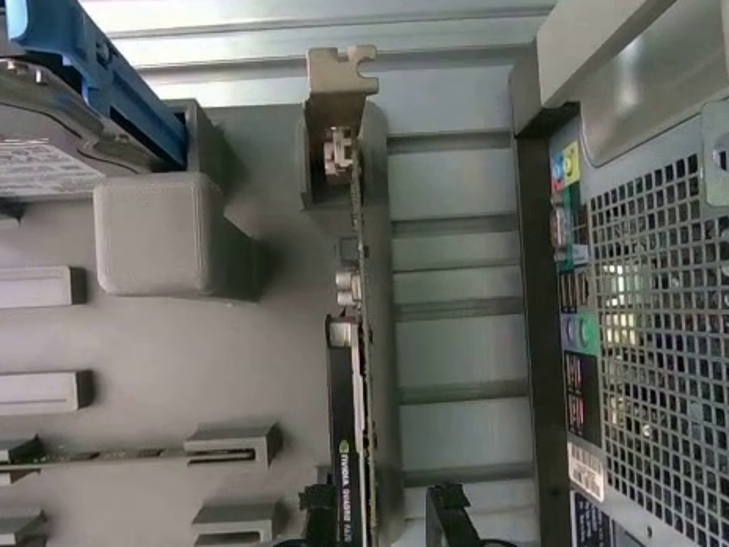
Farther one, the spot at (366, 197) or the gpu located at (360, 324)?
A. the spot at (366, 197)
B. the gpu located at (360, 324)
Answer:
A
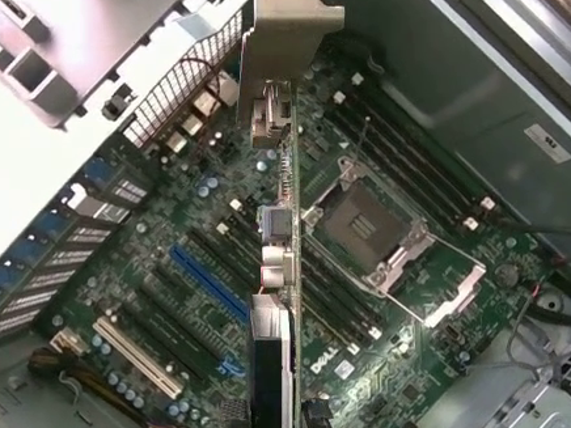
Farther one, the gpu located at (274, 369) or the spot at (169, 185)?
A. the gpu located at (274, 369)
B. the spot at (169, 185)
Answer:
B
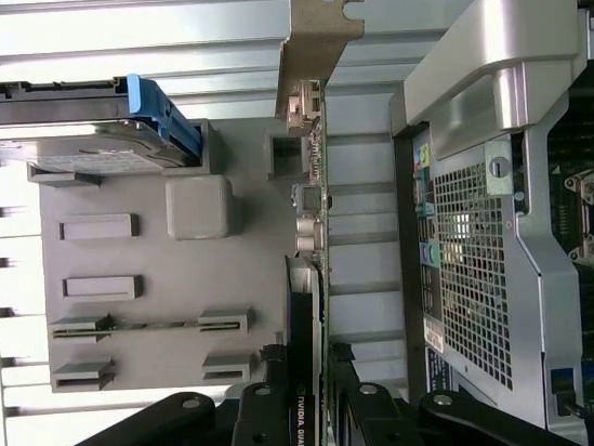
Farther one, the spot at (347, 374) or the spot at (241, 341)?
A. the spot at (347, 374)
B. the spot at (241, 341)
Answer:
B
